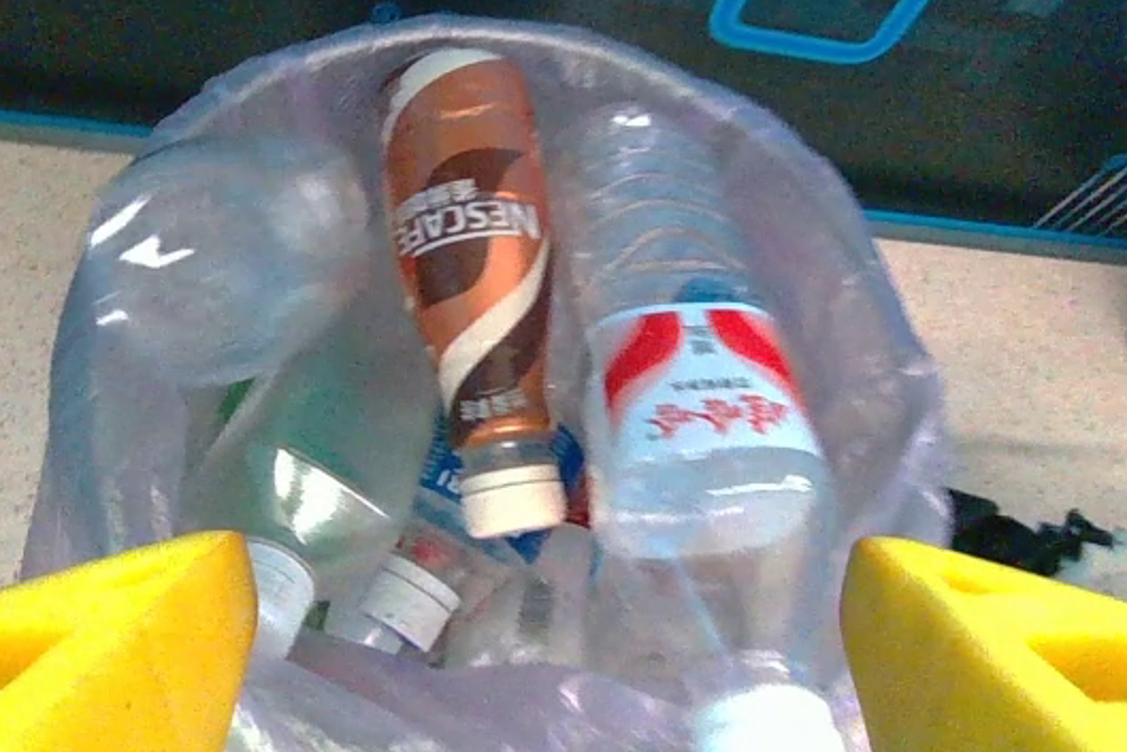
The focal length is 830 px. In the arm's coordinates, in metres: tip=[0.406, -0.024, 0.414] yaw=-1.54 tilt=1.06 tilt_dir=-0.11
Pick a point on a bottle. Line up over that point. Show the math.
Bottle: at (461, 143)
Going straight down, the gripper lands at: (414, 692)
Offset right in the image ≈ -0.001 m
Offset up in the image ≈ 0.164 m
Image right, in the arm's axes = (cos(yaw), sin(yaw)) = (cos(-1.54), sin(-1.54)) = (0.031, -1.000)
Image up, in the arm's axes = (-sin(yaw), cos(yaw)) = (1.000, 0.031)
Move = offset right * image right + offset up * image up = -0.001 * (0.031, -1.000) + 0.164 * (1.000, 0.031) = (0.164, 0.006) m
New position = tip + move = (0.406, -0.024) + (0.164, 0.006) = (0.570, -0.018) m
Length of the move = sqrt(0.164^2 + 0.006^2) = 0.164 m
Lined up before the move (within 0.02 m)? 0.164 >= 0.02, so no
